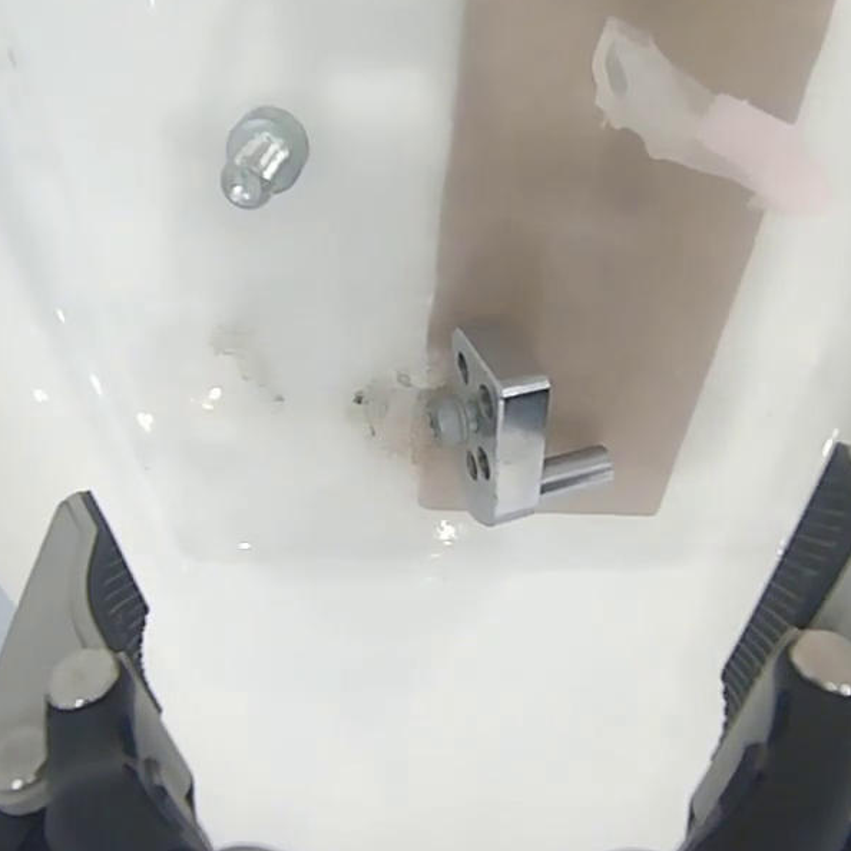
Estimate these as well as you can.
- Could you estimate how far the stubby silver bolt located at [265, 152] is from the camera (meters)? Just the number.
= 0.11
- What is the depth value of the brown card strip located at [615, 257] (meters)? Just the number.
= 0.14
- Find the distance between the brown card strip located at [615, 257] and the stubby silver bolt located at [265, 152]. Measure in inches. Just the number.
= 3
